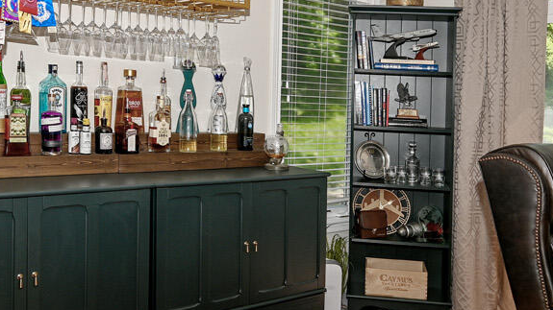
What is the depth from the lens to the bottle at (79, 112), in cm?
254.0
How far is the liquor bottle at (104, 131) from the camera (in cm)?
259.2
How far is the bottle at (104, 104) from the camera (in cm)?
272.0
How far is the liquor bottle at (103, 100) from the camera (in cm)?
272.0
